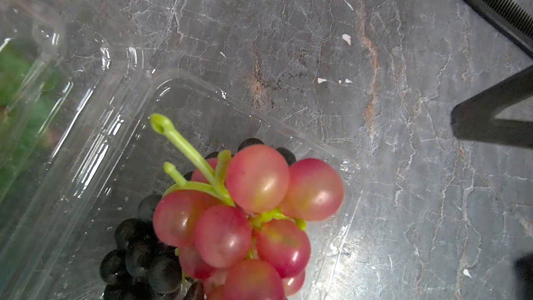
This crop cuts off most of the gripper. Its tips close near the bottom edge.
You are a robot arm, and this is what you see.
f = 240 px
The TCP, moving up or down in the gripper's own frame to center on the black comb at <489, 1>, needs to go 4.5in up.
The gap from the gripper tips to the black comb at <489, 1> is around 13.7in.
